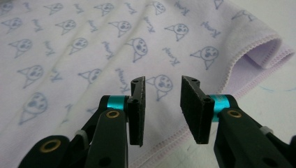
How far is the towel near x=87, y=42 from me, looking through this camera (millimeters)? 194 millimeters
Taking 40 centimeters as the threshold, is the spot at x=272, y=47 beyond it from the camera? nope
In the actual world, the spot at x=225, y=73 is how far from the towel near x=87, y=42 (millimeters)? 164 millimeters
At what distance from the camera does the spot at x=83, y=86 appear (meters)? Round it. 0.16 meters
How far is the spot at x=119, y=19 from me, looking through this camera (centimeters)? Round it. 21 centimeters
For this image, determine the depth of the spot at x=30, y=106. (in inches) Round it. 6 inches
